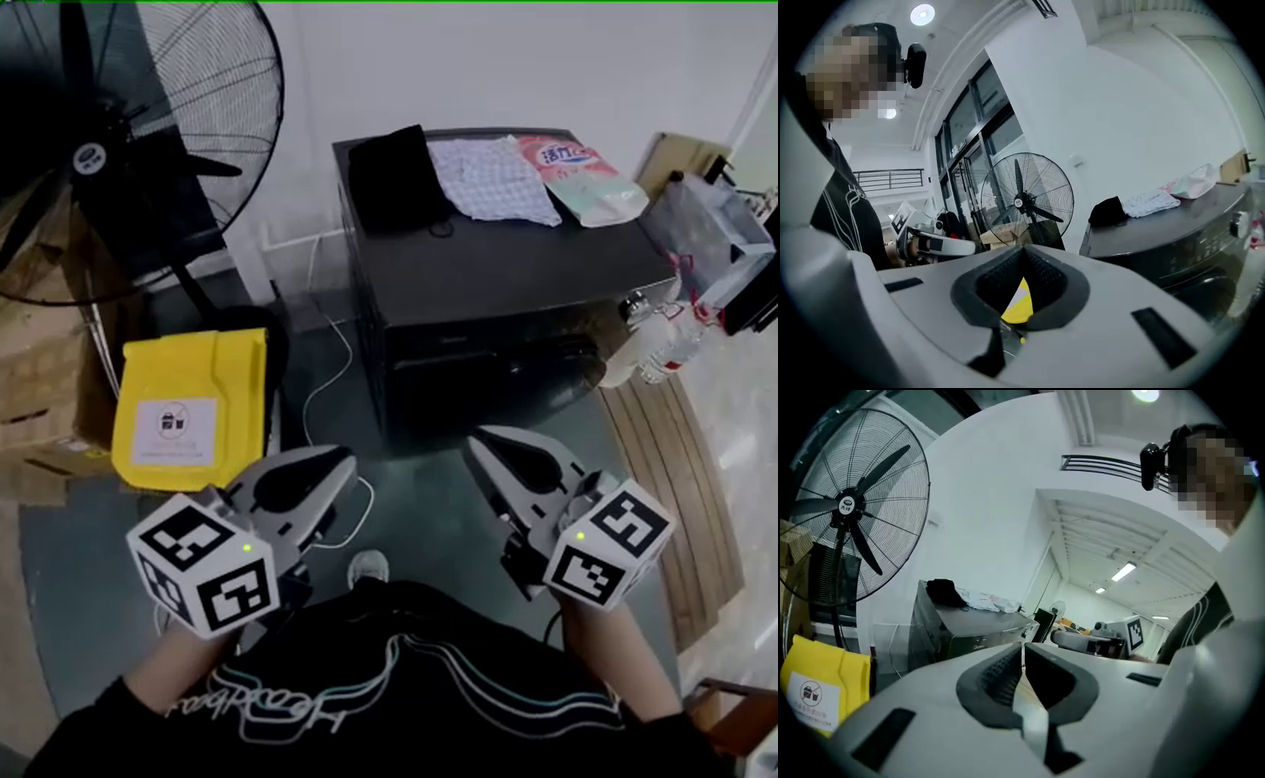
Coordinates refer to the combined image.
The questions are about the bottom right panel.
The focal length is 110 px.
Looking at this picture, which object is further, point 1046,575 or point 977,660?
point 1046,575

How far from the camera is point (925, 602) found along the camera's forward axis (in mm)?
409

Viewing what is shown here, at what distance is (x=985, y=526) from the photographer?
1.01 m

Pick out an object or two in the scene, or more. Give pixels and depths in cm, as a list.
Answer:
- washing machine (951, 631): 29.0 cm

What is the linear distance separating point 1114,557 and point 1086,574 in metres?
1.94

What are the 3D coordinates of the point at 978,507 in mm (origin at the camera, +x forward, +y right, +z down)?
(863, -384, -703)

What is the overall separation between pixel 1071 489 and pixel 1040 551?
4.181 feet

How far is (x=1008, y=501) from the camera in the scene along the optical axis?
1.08 metres

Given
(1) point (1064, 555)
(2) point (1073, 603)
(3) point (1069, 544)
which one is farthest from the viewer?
(2) point (1073, 603)

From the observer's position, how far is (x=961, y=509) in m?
0.76

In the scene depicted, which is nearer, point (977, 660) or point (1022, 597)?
point (977, 660)

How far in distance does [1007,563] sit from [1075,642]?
1.43 meters

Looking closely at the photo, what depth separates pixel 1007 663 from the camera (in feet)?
0.26

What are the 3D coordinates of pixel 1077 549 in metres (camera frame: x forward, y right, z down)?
(2.922, 1.583, -0.998)

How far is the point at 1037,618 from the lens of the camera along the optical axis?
247.1 centimetres

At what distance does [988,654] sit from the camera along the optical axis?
80mm

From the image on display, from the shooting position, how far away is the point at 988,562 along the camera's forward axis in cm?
123.6

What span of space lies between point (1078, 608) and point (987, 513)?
16.966 ft
